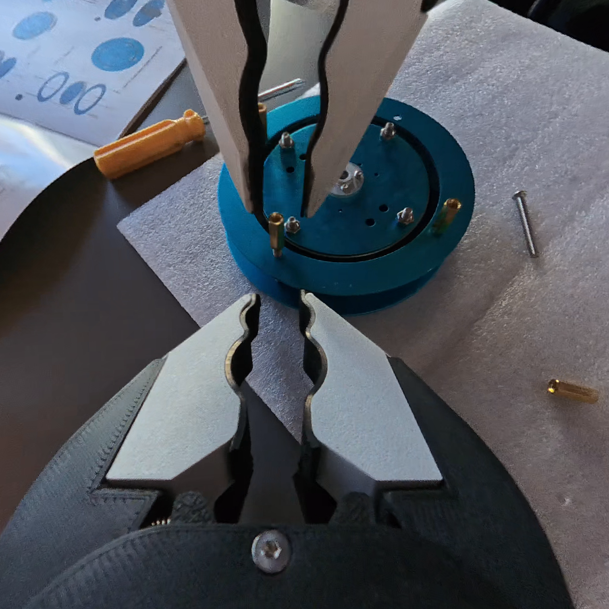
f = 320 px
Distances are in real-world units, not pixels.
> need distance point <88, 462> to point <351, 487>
2.2 inches.
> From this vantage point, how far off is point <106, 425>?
2.8 inches.
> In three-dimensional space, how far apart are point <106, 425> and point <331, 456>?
2.0 inches.
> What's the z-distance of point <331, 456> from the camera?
2.6 inches.
